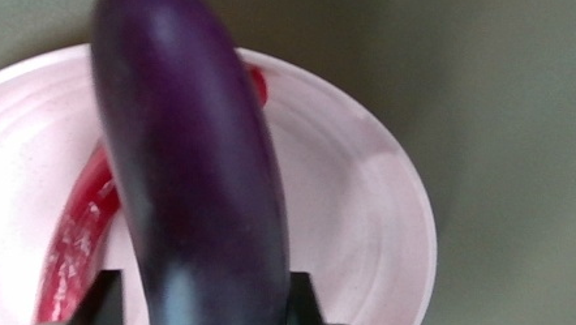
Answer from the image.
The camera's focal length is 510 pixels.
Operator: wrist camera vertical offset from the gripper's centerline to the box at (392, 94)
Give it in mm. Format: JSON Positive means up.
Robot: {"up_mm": null}
Operator: is there a purple eggplant here
Format: JSON
Robot: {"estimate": true}
Operator: Find the left/right offset of the pink plate at (362, 218) relative to the tips of the gripper. Give it in mm. Format: JSON Use signs: + is right.
Robot: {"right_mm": 57}
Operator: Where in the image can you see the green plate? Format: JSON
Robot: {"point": null}
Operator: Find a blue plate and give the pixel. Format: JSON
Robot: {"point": null}
